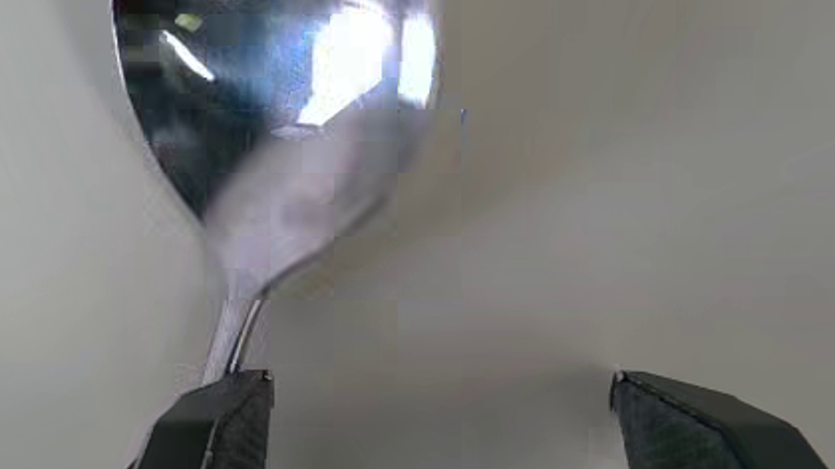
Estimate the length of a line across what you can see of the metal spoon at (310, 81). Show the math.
Real size ~ 3.8 cm
Endpoints: (141, 129), (440, 45)
Apparent size = sqrt((440 - 141)**2 + (129 - 45)**2) = 311 px
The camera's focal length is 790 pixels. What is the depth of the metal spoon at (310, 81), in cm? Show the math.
Depth = focal length * real size / apparent size = 790 * 3.8 / 311 = 9.7 cm
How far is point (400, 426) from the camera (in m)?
0.105
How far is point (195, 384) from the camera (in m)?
0.104
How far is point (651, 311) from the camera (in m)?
0.105
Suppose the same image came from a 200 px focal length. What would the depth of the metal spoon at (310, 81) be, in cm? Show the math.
Depth = focal length * real size / apparent size = 200 * 3.8 / 311 = 2.4 cm
